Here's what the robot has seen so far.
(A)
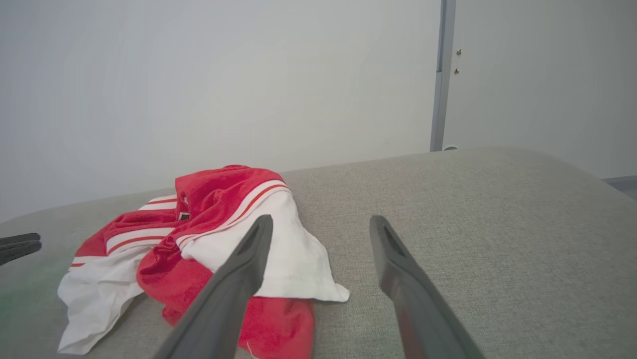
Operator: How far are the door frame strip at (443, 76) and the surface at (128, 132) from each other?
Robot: The estimated distance from the surface at (128, 132) to the door frame strip at (443, 76) is 67.8 cm.
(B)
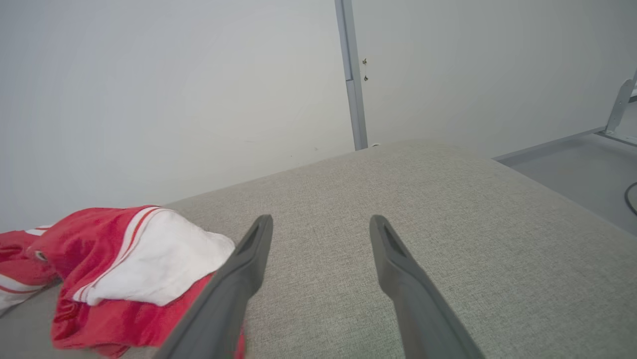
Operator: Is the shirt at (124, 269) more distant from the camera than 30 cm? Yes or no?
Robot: No.
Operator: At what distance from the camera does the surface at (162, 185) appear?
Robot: Relative to the camera, the surface at (162, 185) sits at a depth of 54.0 cm.
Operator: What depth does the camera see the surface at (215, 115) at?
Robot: The surface at (215, 115) lies at roughly 50.1 cm from the camera.
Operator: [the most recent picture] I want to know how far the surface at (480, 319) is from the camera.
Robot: The depth at the surface at (480, 319) is 16.7 cm.
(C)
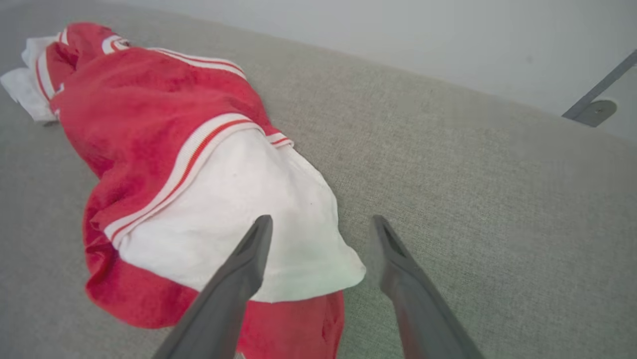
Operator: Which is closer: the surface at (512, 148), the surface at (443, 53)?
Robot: Comparing the surface at (512, 148) and the surface at (443, 53), the smaller distance from the camera belongs to the surface at (512, 148).
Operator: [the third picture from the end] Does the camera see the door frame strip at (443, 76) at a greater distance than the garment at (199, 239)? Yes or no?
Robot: Yes.
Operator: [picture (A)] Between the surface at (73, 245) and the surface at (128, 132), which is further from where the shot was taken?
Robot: Depth comparison of the surface at (128, 132) and the surface at (73, 245): the farther is the surface at (128, 132).
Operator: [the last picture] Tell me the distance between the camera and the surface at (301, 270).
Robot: As far as I can tell, the surface at (301, 270) is 14.2 cm from the camera.
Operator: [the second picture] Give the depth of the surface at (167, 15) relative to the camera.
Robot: The estimated depth of the surface at (167, 15) from the camera is 41.0 cm.
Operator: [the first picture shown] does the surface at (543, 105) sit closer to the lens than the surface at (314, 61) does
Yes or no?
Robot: No.
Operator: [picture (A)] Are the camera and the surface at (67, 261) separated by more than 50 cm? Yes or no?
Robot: No.
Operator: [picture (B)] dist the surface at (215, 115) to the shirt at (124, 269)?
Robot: The distance from the surface at (215, 115) to the shirt at (124, 269) is 37.5 cm.
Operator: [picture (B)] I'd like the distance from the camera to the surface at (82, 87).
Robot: The estimated depth of the surface at (82, 87) from the camera is 42.3 cm.
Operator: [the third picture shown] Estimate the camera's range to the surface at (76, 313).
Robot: The surface at (76, 313) lies at roughly 17.1 cm from the camera.
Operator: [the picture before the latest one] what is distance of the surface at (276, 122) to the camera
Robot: The range from the camera to the surface at (276, 122) is 53.7 cm.
